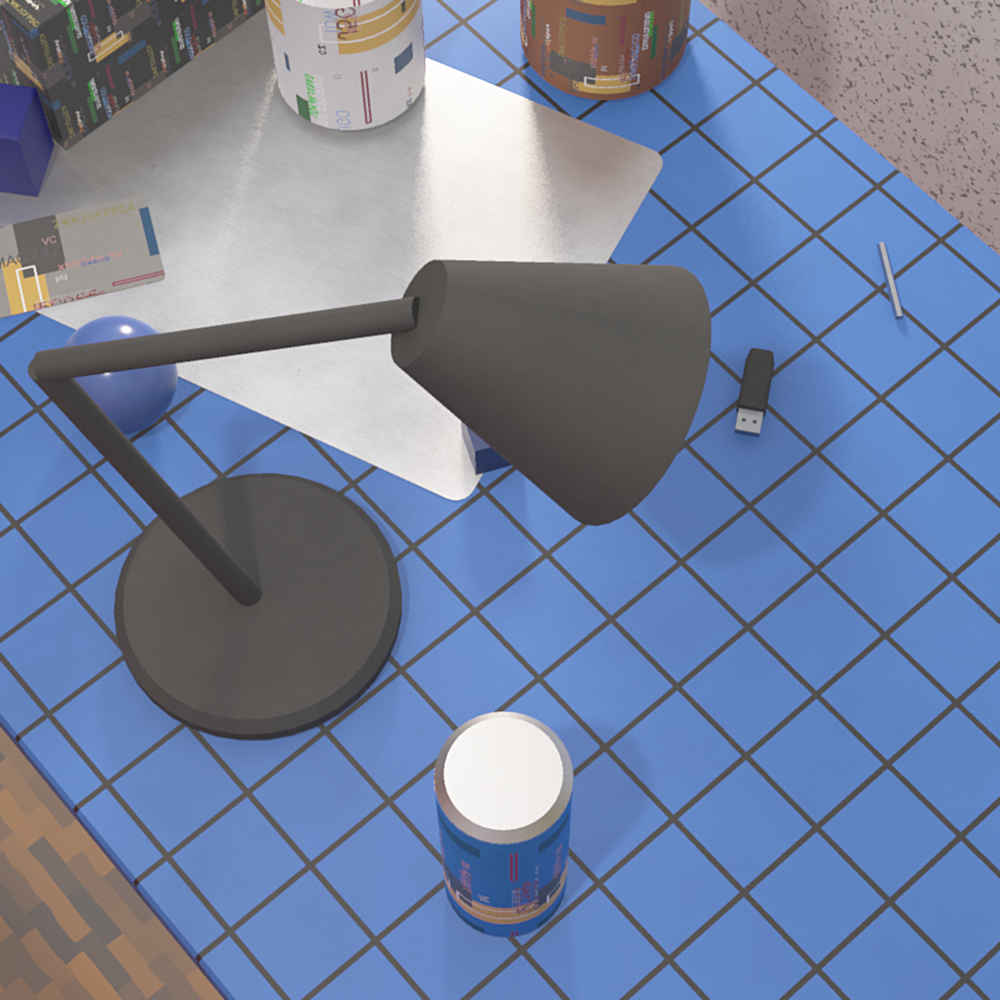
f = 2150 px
[INFO] the plug located at 754,391 depth beyond the can located at 504,822: 22.8 cm
[INFO] point 266,165 depth beyond point 292,703: 15.7 cm
[INFO] point 14,931 depth beyond point 551,234: 68.0 cm
[INFO] depth to point 375,244: 108.5 cm
[INFO] depth of point 293,495: 99.9 cm
[INFO] lens-to-point 893,282 distance: 106.7 cm
